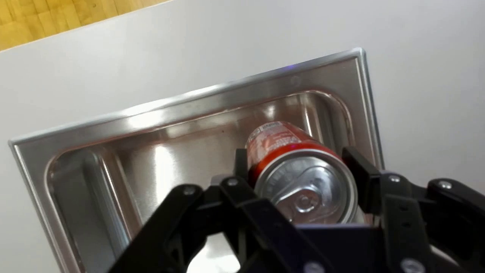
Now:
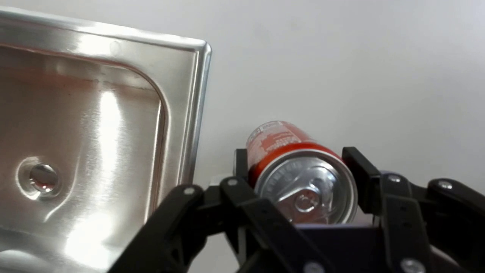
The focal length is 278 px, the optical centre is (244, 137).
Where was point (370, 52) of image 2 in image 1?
out of view
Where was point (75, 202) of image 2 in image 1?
hidden
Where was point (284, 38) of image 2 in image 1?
[418, 19]
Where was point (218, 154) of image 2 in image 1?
[395, 123]
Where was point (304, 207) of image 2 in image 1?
moved
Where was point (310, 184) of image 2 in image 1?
moved
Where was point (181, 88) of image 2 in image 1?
[355, 88]
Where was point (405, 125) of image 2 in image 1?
out of view
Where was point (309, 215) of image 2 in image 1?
moved
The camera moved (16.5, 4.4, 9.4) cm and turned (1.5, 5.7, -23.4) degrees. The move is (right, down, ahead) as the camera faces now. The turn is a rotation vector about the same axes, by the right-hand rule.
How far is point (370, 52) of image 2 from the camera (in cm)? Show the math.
Match in image 1: out of view, so can't triangulate
Estimated depth ≈ 24.2 cm
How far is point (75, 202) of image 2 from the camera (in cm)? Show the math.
Match in image 1: hidden, so can't triangulate
Estimated depth ≈ 27.6 cm
